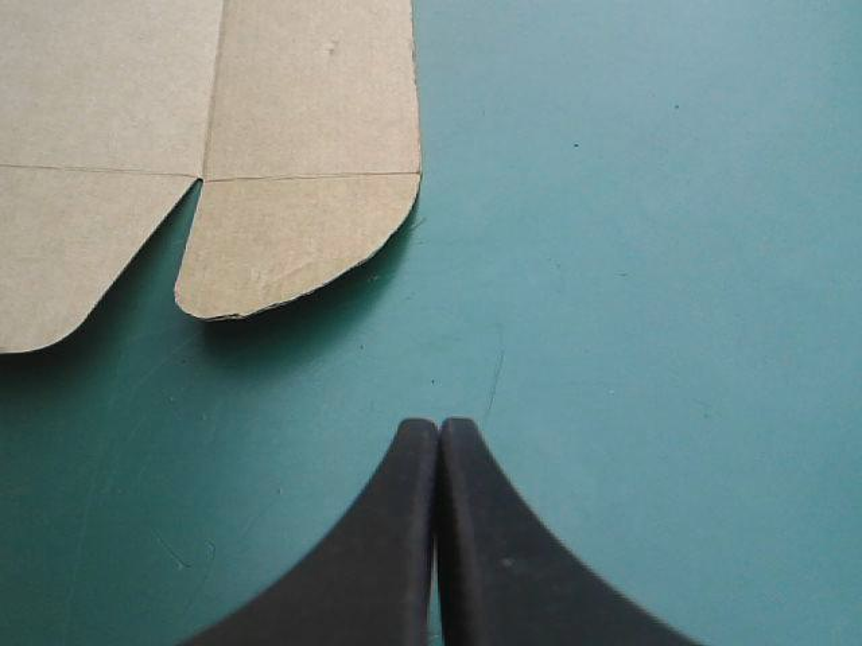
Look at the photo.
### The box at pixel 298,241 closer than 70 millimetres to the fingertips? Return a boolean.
false

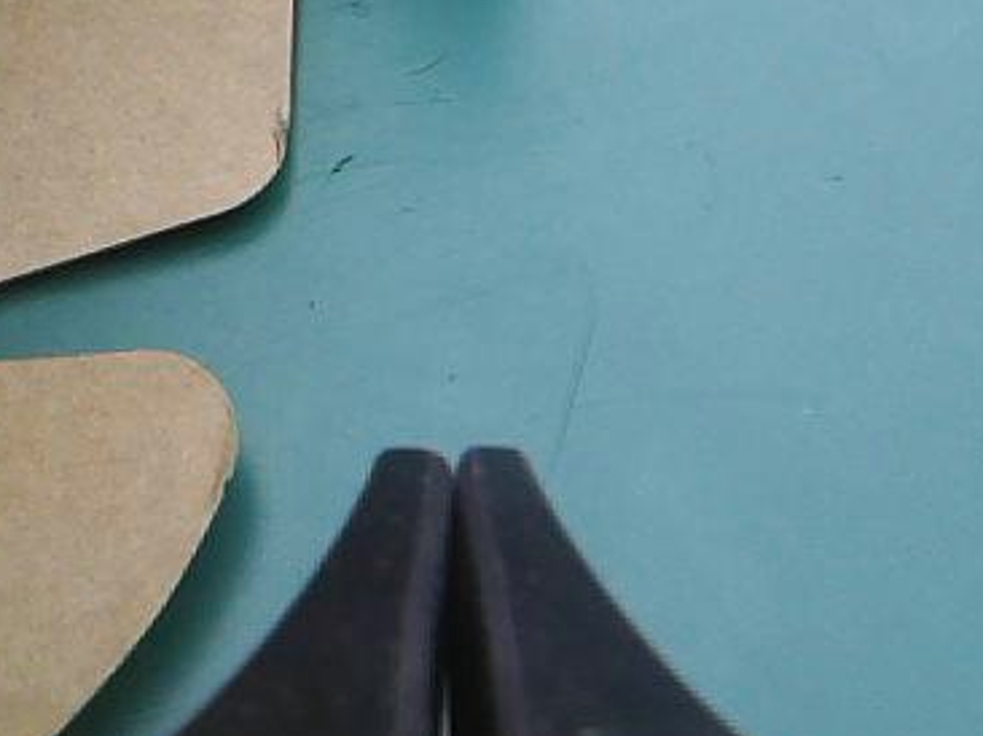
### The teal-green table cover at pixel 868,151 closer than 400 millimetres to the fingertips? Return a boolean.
true

